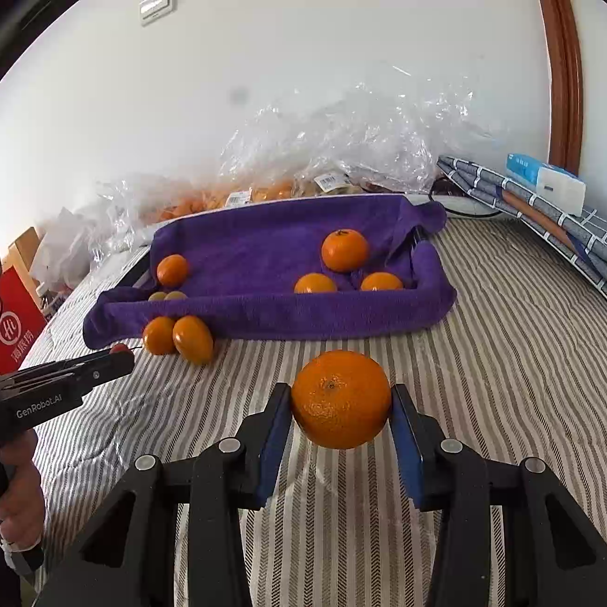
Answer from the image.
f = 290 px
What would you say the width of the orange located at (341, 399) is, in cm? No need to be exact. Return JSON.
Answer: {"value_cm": 4}
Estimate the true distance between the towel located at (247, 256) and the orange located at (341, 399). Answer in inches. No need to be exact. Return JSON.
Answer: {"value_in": 10}
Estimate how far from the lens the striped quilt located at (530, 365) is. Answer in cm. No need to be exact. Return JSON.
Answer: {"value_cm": 17}
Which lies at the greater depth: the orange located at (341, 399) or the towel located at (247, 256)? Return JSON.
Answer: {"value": "towel"}
